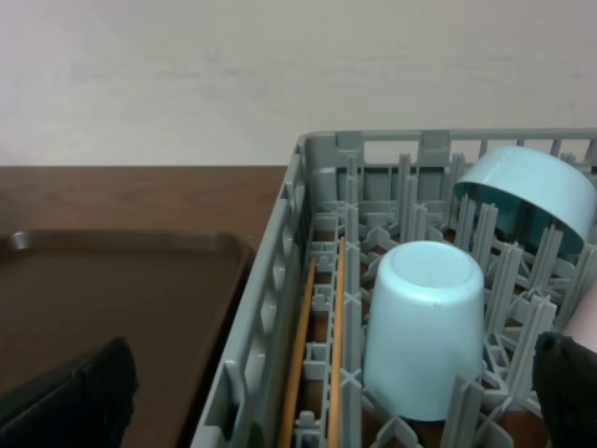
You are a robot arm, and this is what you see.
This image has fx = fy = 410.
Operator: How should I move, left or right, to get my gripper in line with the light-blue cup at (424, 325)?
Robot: right
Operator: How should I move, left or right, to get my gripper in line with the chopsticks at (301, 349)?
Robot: left
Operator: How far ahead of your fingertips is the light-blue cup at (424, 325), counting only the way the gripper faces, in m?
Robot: 0.094 m
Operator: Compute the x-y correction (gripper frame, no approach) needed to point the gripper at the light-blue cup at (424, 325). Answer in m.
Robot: right: 0.050 m; down: 0.062 m
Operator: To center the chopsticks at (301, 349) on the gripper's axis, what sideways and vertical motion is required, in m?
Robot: left: 0.017 m; down: 0.131 m
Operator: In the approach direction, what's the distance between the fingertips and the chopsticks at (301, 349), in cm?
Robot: 15.2 cm
